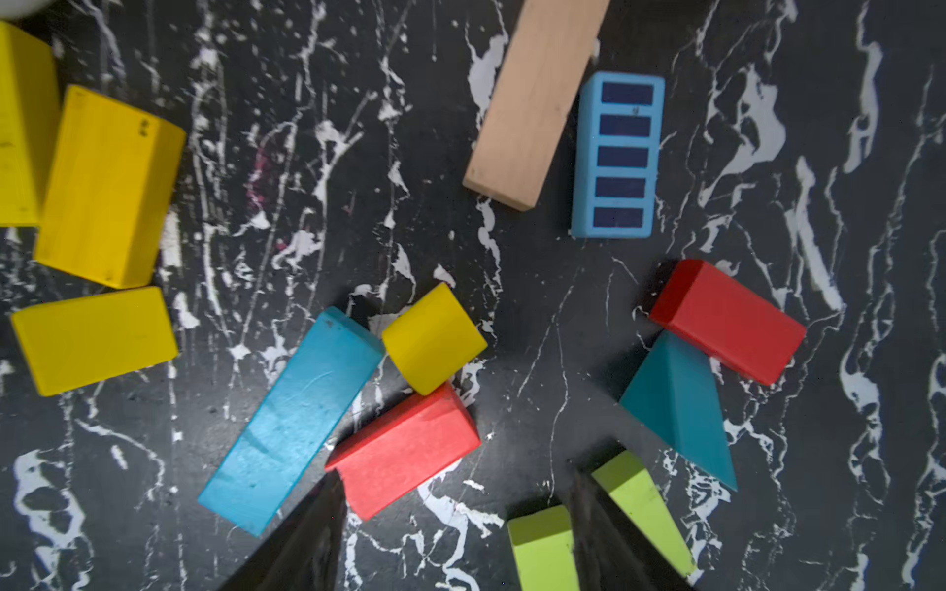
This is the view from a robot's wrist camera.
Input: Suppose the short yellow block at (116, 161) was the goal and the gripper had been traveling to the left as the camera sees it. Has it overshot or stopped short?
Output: Stopped short.
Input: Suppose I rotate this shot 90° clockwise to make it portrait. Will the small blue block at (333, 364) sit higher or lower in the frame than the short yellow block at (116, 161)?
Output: Lower.
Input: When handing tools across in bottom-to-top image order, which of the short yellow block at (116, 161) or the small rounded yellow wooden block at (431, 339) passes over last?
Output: The short yellow block.
